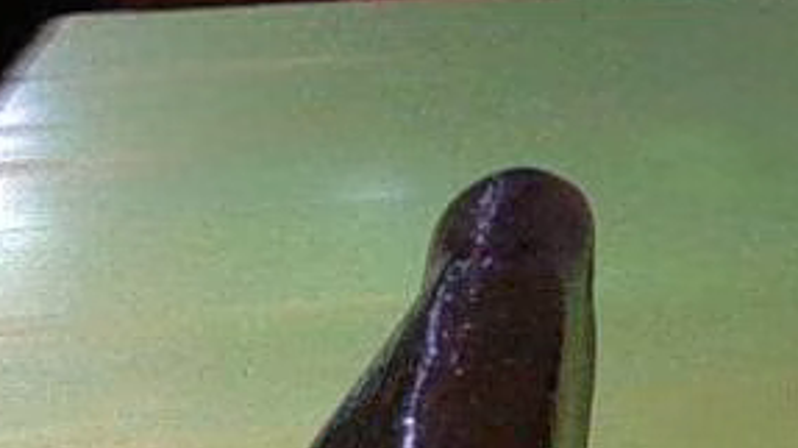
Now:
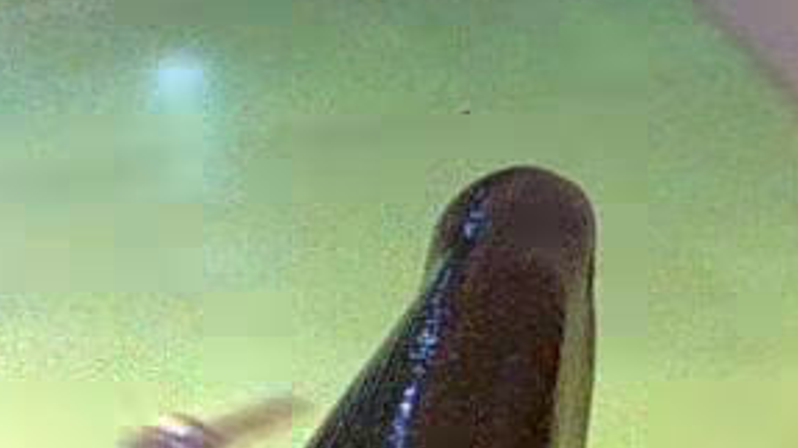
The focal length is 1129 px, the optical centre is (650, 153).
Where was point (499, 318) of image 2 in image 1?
on the gripper
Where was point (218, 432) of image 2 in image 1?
out of view
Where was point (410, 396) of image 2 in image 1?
on the gripper
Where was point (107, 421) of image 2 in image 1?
out of view
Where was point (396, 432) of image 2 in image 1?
on the gripper
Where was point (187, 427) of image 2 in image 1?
out of view
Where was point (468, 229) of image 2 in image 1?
on the gripper
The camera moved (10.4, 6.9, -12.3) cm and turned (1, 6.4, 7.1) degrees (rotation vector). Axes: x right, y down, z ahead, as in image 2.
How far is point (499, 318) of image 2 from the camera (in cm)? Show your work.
In image 1: it moves with the camera, so can't triangulate
Estimated depth ≈ 7.2 cm
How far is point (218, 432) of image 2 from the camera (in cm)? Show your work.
In image 1: out of view, so can't triangulate
Estimated depth ≈ 33.6 cm
